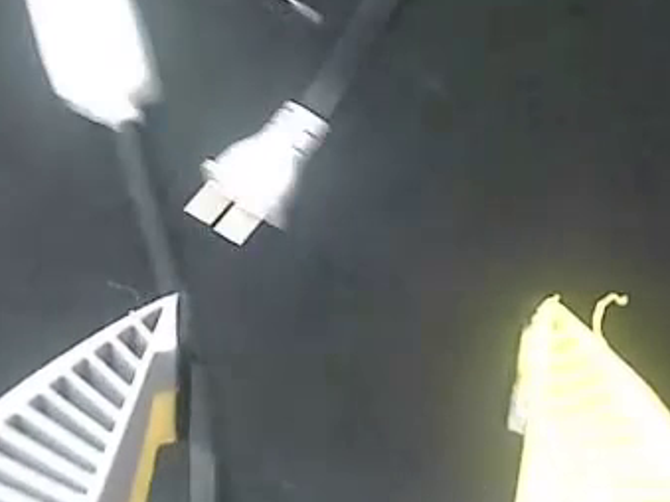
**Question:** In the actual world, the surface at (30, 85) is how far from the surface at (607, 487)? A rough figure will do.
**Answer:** Looks like 28 centimeters.

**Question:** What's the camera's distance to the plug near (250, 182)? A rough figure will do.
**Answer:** Roughly 30 centimeters.

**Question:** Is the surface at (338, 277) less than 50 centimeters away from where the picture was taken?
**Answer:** yes

